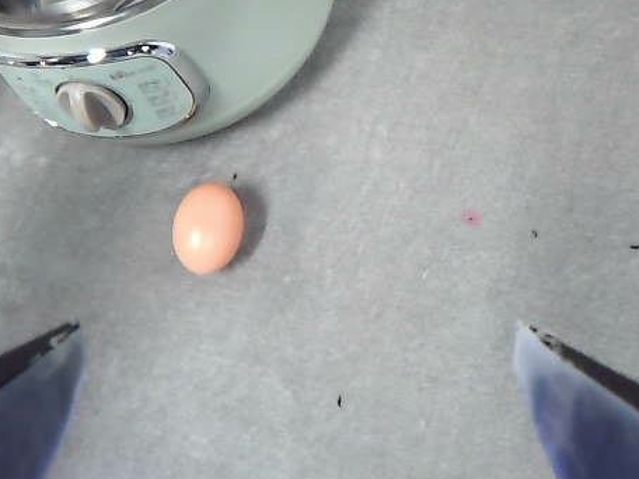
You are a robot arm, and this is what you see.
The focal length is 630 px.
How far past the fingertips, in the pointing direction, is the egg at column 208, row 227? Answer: About 23.3 cm.
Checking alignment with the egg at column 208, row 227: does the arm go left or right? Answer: Left.
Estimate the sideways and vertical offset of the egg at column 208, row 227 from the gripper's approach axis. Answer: 6.3 cm to the left and 6.9 cm down.
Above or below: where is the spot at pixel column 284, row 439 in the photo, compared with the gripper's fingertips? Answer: Below.
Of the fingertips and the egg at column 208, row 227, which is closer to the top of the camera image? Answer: The egg at column 208, row 227.
